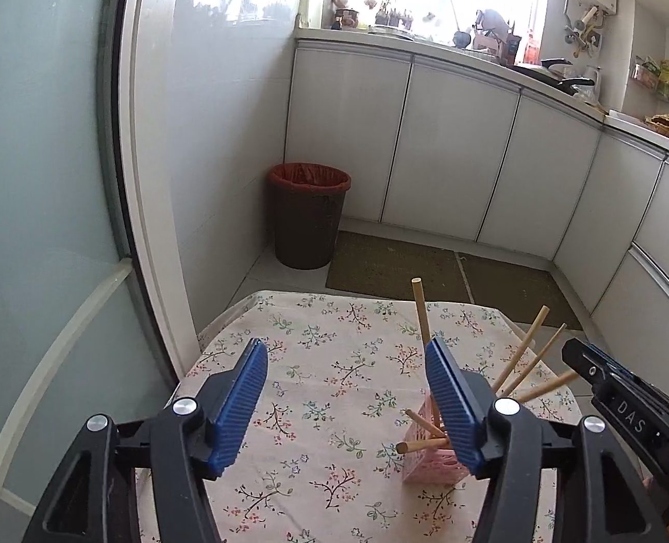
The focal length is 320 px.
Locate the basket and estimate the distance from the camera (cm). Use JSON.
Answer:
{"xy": [429, 465], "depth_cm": 26.6}

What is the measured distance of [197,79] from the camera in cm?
46.1

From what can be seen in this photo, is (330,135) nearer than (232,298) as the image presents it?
No

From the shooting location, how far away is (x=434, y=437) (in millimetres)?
257

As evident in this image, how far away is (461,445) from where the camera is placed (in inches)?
2.86

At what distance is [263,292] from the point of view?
1.788 ft

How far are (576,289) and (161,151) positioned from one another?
53.31 inches

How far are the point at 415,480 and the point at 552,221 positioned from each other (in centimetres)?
123.3

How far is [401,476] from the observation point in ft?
1.02

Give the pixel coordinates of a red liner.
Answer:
(311, 177)

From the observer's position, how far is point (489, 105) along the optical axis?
35.55 inches

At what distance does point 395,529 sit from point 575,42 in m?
2.07

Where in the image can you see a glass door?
(14,213)

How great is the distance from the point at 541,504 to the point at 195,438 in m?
0.44

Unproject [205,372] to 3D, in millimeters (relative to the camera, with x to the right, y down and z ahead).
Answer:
(-181, 140, 402)

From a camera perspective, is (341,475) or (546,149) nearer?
(341,475)

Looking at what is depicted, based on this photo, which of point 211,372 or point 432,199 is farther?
point 432,199

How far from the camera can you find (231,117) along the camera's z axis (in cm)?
64.4

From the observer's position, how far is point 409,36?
1178 millimetres

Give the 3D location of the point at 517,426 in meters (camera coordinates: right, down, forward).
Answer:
(0.046, 0.040, 0.064)
